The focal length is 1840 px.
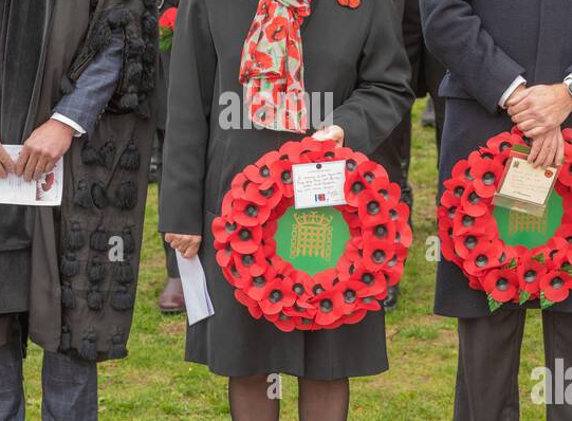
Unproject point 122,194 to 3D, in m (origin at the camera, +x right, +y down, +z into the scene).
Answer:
(-0.52, -0.05, 5.82)

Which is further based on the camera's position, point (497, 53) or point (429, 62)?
point (429, 62)

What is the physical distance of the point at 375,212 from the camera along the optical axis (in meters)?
5.44

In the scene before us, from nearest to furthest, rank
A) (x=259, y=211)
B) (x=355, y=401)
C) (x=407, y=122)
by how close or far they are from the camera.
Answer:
(x=259, y=211)
(x=355, y=401)
(x=407, y=122)

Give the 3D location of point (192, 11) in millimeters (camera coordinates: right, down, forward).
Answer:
(-286, -612, 5641)

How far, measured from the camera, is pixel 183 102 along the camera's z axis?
5.65 meters

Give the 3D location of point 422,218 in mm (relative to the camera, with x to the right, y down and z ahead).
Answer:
(713, 41, 9633)

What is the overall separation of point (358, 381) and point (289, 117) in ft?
7.37

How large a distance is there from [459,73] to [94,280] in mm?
1312

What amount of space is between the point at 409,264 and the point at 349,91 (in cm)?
342

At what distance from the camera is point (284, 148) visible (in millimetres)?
5415

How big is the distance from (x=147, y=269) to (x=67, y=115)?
11.2ft

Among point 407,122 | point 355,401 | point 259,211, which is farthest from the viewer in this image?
point 407,122

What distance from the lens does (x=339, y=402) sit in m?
5.71

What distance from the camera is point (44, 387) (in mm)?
5970

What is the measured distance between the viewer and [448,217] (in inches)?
226

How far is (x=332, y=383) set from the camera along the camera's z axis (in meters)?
5.70

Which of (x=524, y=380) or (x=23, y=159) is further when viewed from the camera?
(x=524, y=380)

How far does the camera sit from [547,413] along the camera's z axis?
615 cm

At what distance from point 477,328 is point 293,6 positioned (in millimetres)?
1218

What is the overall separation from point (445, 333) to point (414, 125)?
145 inches

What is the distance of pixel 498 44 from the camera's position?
5.77 meters

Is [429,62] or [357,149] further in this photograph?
[429,62]
